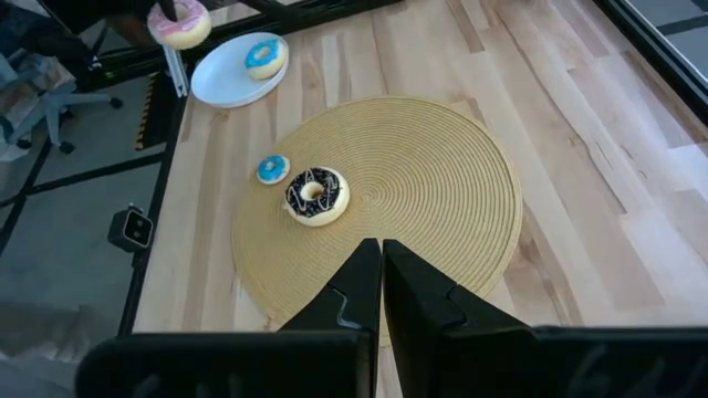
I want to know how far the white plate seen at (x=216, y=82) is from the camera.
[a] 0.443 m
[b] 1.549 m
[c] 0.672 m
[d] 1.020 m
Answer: c
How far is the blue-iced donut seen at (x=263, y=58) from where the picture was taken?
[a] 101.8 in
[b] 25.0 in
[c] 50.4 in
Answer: b
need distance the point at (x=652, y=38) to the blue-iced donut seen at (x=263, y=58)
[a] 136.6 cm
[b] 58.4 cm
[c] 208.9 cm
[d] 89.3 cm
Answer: b
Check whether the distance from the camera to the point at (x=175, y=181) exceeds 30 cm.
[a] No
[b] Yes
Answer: b
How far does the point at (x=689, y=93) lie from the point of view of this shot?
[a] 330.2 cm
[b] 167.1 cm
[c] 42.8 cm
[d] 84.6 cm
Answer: c
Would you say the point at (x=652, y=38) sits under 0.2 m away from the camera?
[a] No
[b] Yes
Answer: a
